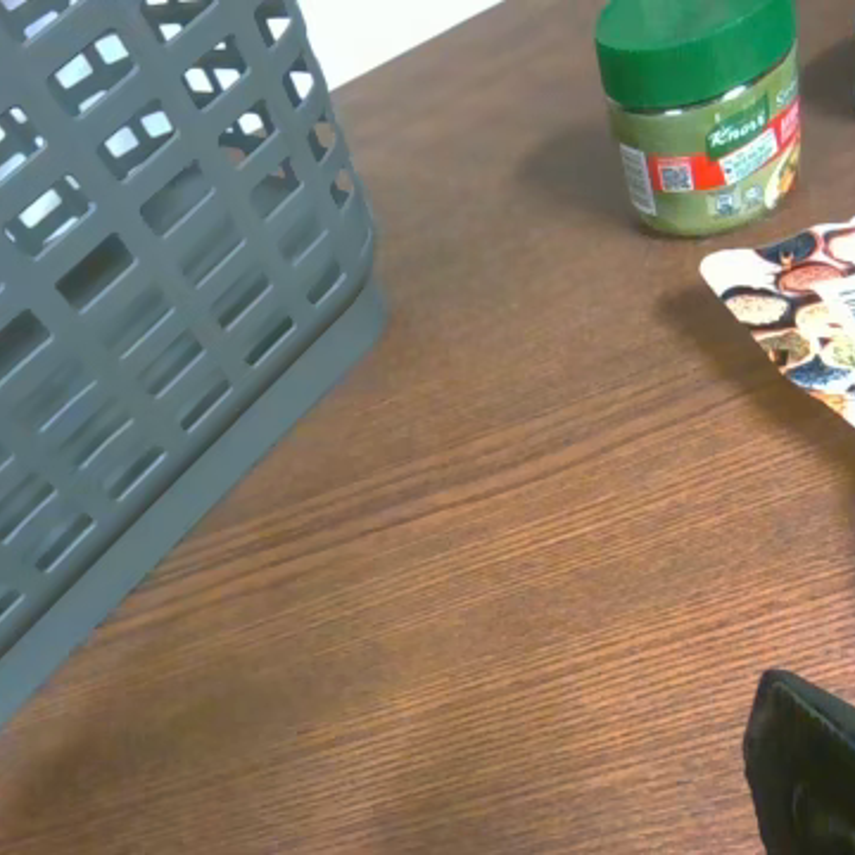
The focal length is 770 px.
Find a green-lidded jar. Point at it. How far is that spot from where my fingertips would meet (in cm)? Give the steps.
Where the fingertips would meet: pixel (364, 708), depth ≈ 9.5 cm
Green-lidded jar: pixel (697, 58), depth ≈ 25.6 cm
Forward = object depth - fingertip depth = 25.6 - 9.5 = 16.1 cm
Right of the fingertips ≈ 11.1 cm
Down from the fingertips ≈ -15.8 cm
Total distance = √(forward² + right² + down²) = √(16.1² + 11.1² + (-15.8)²) = 25.1 cm
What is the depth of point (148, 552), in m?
0.321
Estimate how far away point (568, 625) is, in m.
0.235
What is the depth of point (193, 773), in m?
0.258
